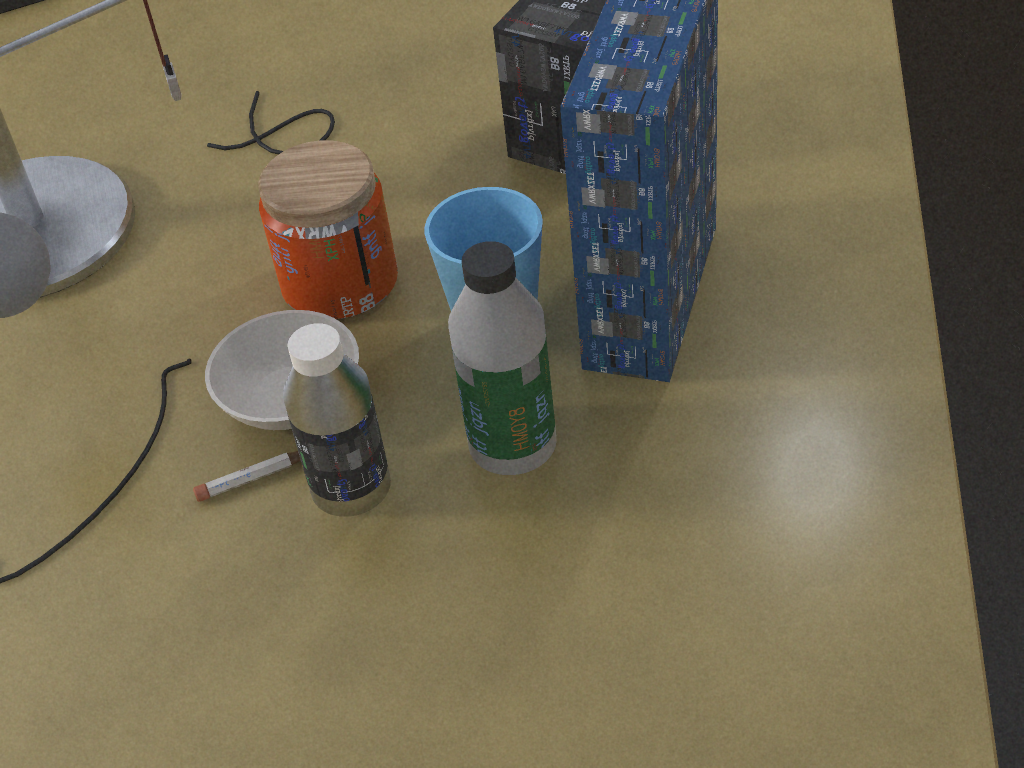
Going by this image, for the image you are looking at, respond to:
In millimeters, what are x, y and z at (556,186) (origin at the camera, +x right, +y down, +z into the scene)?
(33, -148, 1160)

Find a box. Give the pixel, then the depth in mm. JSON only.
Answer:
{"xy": [641, 180], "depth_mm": 893}

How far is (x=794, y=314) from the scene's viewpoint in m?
1.04

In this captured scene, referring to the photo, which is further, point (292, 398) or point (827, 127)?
point (827, 127)

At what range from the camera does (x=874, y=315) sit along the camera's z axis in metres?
1.04

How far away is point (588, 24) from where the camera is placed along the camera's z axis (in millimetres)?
1093

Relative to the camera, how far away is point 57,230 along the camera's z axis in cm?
115.5

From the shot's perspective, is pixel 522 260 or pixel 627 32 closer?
pixel 627 32

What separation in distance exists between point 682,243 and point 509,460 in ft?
0.58

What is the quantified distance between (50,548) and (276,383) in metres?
0.18

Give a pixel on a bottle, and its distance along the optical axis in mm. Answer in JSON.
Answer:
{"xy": [502, 364], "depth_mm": 897}

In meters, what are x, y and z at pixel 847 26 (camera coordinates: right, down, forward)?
(0.275, -0.293, 1.267)

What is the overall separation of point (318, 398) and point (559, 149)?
35.3 cm

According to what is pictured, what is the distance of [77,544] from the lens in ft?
3.16

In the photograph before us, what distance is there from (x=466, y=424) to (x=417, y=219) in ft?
0.80

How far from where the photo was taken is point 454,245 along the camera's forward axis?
1.04 meters

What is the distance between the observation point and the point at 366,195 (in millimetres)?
1025

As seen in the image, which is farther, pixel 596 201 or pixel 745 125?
pixel 745 125

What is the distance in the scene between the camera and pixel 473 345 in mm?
892
